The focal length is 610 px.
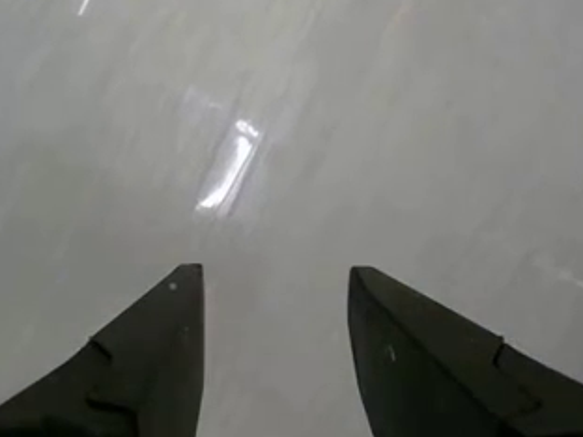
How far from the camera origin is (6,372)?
0.22 metres

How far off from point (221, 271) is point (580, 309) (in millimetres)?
166

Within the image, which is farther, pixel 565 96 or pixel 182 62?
pixel 565 96

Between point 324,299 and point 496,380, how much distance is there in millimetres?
185

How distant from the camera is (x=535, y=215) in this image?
282 mm

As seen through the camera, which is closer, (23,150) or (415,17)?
(23,150)

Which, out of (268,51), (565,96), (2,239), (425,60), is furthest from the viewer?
(565,96)

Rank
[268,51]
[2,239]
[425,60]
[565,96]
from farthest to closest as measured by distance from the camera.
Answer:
1. [565,96]
2. [425,60]
3. [268,51]
4. [2,239]

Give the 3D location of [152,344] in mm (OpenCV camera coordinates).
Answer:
(-17, 15, 73)

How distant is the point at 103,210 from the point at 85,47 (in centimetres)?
6.3

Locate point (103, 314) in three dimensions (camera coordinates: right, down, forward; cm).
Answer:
(-7.2, 3.7, 22.7)

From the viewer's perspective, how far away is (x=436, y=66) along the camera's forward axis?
0.870 ft

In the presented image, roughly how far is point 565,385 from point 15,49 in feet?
0.70

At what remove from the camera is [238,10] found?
0.24 metres

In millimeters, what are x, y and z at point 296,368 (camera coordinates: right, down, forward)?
(1, 61, 251)

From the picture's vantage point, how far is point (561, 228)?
28.6 cm

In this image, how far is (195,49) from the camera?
23.4 centimetres

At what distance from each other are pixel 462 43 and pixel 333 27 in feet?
0.20

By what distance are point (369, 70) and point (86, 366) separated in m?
0.21

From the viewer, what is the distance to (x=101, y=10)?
223 mm

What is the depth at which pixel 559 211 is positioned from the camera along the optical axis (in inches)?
11.24

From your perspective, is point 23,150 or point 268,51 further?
point 268,51

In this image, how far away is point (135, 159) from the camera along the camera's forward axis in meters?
0.23
